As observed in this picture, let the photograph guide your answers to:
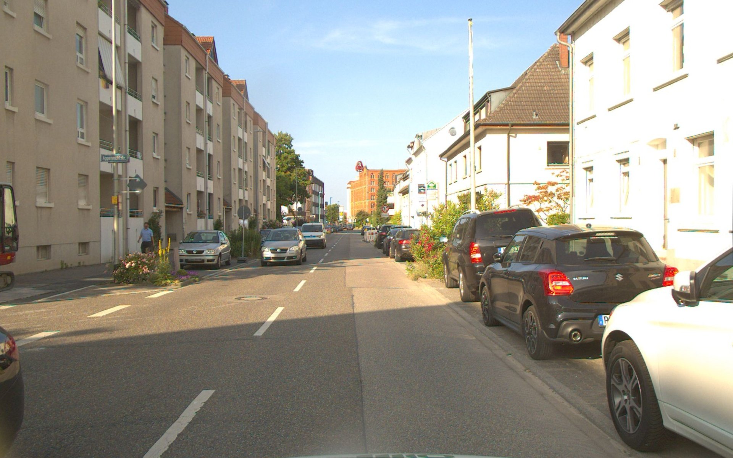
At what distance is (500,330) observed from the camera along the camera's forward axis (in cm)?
903

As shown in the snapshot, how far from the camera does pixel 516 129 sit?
35324 mm

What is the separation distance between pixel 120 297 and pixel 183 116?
26788mm

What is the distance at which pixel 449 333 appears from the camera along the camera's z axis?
8926 mm

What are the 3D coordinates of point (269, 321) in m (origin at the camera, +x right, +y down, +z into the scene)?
(-1.65, 1.47, 9.84)

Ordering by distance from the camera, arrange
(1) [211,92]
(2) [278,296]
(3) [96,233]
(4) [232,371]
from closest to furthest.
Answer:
1. (4) [232,371]
2. (2) [278,296]
3. (3) [96,233]
4. (1) [211,92]

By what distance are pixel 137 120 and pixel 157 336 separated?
24.6 meters

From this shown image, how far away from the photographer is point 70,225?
893 inches

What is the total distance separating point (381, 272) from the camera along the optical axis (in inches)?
788

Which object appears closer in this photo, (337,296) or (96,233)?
(337,296)

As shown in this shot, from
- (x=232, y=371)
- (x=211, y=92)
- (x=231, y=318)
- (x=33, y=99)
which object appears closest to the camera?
(x=232, y=371)

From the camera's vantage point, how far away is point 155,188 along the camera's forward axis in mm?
33154

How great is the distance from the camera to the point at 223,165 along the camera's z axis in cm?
5365

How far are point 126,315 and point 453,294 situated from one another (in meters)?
6.84

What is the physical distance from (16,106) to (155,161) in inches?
541

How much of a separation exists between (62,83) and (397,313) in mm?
17301

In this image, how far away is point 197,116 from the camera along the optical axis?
43.7 metres

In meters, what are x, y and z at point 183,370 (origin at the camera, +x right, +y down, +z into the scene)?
(-2.01, 1.47, 6.56)

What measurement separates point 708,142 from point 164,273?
13838 mm

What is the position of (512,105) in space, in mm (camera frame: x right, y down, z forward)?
(8228, -6713, 36355)

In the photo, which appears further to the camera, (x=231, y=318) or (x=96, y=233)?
(x=96, y=233)

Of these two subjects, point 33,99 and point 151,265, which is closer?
point 151,265

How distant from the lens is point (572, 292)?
6732 mm
